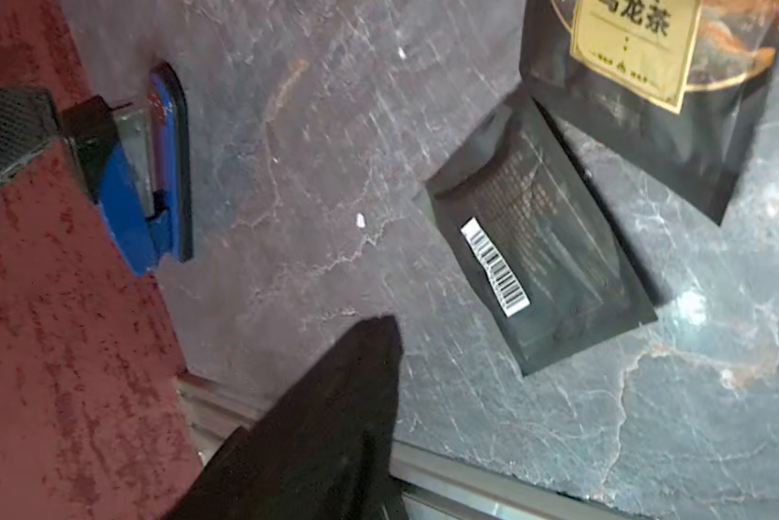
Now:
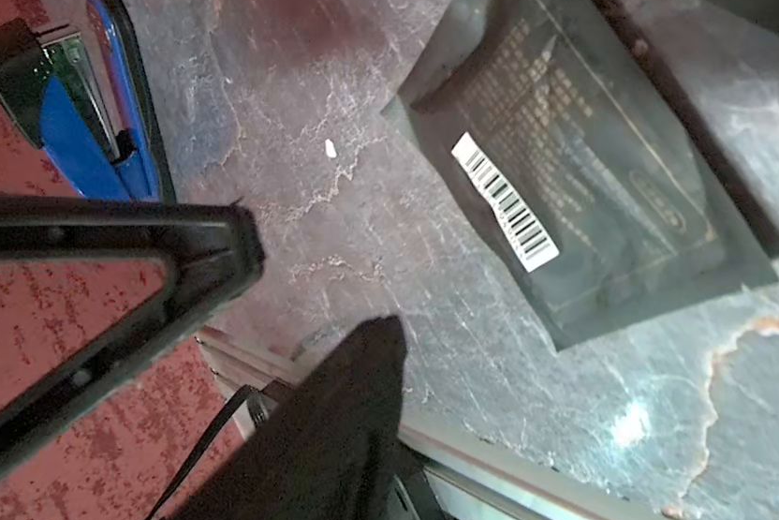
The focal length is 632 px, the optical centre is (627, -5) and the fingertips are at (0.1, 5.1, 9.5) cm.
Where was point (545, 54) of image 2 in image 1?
[531, 174]
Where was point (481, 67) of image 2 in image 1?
[489, 177]
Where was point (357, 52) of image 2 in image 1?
[395, 153]
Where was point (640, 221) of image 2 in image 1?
[583, 282]
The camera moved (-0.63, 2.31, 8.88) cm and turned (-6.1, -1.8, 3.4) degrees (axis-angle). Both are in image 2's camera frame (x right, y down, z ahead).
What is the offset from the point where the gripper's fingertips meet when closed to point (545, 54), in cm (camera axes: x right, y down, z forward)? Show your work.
Match in image 1: (531, 174)
Lens distortion: small, but non-square pixels can throw off triangulation
Depth ≈ 12.8 cm
Right of the camera = (x - centre x) · depth / focal length = (545 - 627) · 12.8 / 632 = -1.7 cm
Down from the camera = (y - centre y) · depth / focal length = (54 - (-5)) · 12.8 / 632 = 1.2 cm
Offset = (right, down, depth) - fingertips = (-1.7, 1.2, 12.8) - (0.1, 5.1, 9.5) = (-1.8, -3.9, 3.3) cm
If I closed now, would that point be between the fingertips? no
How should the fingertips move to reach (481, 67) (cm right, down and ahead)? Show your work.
Match in image 1: (489, 177)
Lens distortion: small, but non-square pixels can throw off triangulation
Depth ≈ 14.2 cm
Right of the camera = (x - centre x) · depth / focal length = (481 - 627) · 14.2 / 632 = -3.3 cm
Down from the camera = (y - centre y) · depth / focal length = (67 - (-5)) · 14.2 / 632 = 1.6 cm
Offset = (right, down, depth) - fingertips = (-3.3, 1.6, 14.2) - (0.1, 5.1, 9.5) = (-3.4, -3.5, 4.7) cm
If I closed now, would that point be between the fingertips? no
